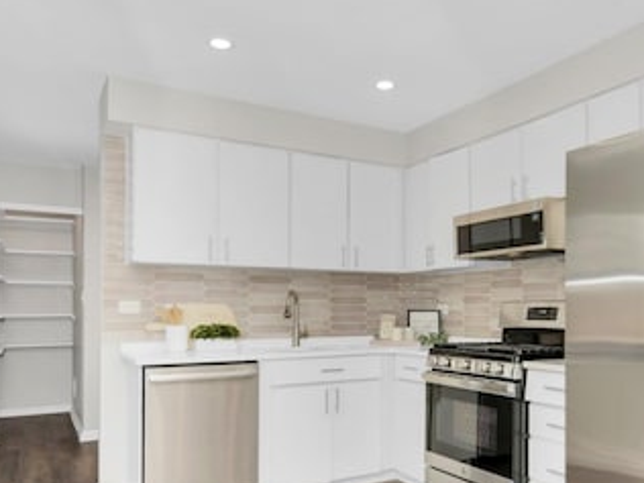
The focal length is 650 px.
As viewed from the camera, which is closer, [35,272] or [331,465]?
[331,465]

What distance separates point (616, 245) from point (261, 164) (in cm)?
268

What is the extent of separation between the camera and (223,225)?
4.35 meters

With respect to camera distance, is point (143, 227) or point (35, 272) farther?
point (35, 272)

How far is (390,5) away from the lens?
117 inches

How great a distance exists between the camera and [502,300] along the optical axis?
4.19 meters

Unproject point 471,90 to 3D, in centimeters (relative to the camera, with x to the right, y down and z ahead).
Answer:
(96, -96, 406)

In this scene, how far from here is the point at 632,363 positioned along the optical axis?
2258 millimetres

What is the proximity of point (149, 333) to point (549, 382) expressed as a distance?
2.61m

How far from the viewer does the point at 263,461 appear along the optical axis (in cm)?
393

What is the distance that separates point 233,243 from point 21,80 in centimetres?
158

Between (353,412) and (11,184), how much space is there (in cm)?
422

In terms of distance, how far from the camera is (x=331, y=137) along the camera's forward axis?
477cm

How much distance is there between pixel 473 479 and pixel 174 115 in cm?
282

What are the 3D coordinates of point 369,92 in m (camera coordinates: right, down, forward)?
(0.32, -0.96, 4.20)

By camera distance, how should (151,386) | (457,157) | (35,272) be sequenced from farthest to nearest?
1. (35,272)
2. (457,157)
3. (151,386)

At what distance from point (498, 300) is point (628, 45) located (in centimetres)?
185

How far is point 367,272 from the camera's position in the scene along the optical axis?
491 centimetres

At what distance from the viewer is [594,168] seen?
2506mm

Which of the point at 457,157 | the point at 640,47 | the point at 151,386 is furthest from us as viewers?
the point at 457,157

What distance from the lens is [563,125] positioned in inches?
135

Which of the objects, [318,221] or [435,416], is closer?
[435,416]

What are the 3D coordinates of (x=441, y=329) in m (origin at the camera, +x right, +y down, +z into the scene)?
(0.91, 0.66, 4.78)
